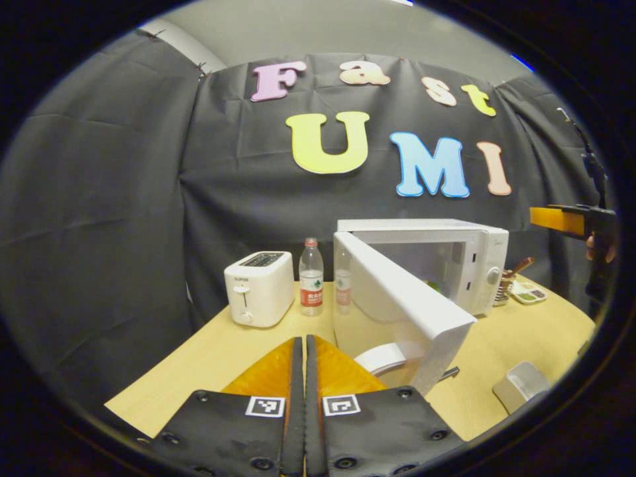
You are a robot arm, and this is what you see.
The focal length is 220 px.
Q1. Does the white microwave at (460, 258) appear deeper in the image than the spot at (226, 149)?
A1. no

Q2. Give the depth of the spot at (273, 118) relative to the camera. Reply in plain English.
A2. That's 78.0 centimeters.

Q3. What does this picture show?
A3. It shows a fisheye view from a gripper facing a table with kitchen appliances in front of a dark backdrop with colourful letters.

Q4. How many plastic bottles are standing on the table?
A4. There is one plastic bottle on the table.

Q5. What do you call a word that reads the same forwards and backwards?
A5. It is called a palindrome.

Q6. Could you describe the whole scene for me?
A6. A light wooden table holds a white toaster, a clear bottle with a red cap and a white microwave with its door open. Behind it hangs a dark cloth decorated with big colourful letters, and a gripper with orange and black fingers reaches in from the bottom. A few smaller items sit toward the right side of the table.

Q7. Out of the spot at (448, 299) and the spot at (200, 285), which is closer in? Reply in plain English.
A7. The spot at (448, 299), by the look of it.

